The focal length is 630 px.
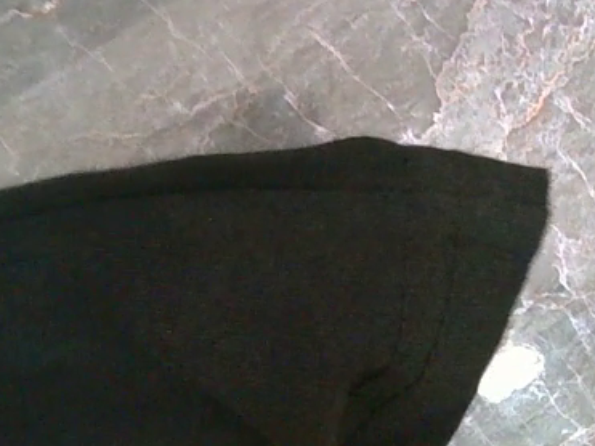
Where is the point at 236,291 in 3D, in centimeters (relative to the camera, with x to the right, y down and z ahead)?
(-1.5, 1.7, 15.2)

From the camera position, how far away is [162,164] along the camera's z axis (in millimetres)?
151

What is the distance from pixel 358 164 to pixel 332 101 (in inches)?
0.64

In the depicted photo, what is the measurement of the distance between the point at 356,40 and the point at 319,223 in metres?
0.044

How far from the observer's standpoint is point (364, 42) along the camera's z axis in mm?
150

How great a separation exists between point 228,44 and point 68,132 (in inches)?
1.68

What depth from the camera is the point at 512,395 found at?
16.4cm

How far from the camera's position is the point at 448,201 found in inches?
6.13

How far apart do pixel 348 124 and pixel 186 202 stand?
43 millimetres

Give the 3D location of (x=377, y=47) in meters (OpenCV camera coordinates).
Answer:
(0.019, -0.042, 0.150)

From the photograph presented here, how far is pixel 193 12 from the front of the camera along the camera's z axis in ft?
0.483

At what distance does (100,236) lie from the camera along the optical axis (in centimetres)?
15.1

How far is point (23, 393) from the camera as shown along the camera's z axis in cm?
15.3

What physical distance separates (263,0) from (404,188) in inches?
2.18

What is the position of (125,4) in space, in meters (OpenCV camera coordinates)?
(-0.039, -0.050, 0.146)

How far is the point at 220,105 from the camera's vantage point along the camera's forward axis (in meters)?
0.150

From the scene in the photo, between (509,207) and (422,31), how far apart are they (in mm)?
49

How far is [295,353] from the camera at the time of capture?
149 mm
